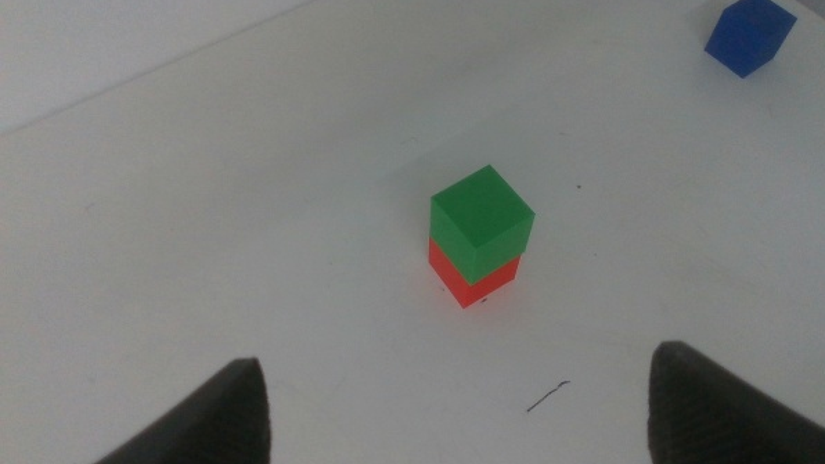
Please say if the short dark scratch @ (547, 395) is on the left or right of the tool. right
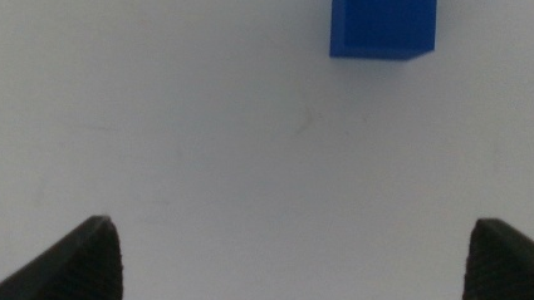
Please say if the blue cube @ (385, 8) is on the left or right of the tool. right
